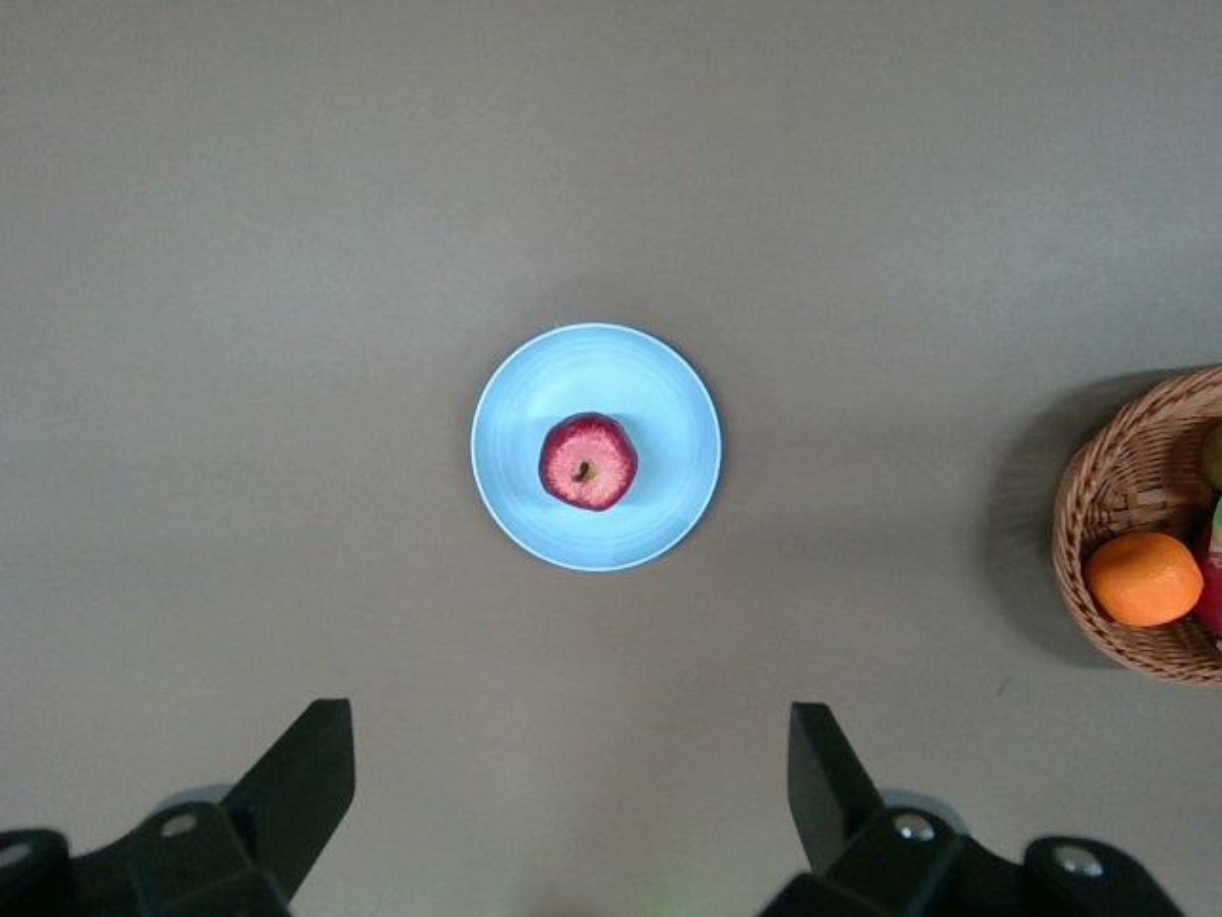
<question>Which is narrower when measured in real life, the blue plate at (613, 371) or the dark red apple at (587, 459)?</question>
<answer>The dark red apple.</answer>
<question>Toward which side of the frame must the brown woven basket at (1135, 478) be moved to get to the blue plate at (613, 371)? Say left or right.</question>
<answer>Left.</answer>
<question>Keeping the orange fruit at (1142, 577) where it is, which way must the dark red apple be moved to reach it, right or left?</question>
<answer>Right.</answer>
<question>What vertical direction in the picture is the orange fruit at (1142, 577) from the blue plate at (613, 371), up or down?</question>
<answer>Down.</answer>
